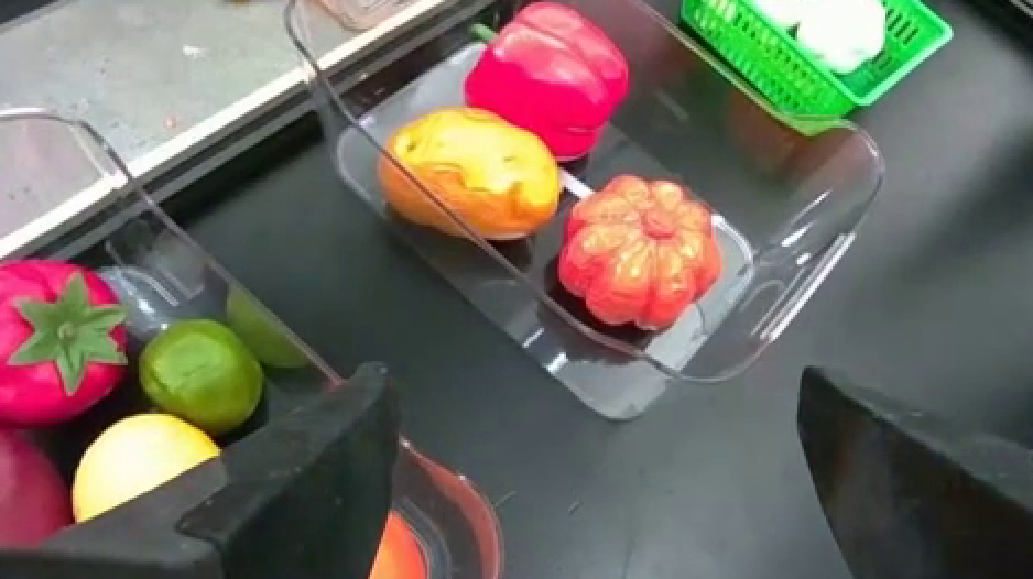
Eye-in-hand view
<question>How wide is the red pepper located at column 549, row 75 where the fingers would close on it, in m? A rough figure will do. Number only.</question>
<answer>0.07</answer>
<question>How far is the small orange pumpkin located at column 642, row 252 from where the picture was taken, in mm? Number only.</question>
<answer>340</answer>
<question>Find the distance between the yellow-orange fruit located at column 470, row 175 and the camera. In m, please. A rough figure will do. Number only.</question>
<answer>0.34</answer>
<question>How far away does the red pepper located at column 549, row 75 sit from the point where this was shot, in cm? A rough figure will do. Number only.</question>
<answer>37</answer>
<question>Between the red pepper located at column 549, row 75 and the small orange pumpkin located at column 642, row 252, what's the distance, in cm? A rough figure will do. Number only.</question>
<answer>10</answer>
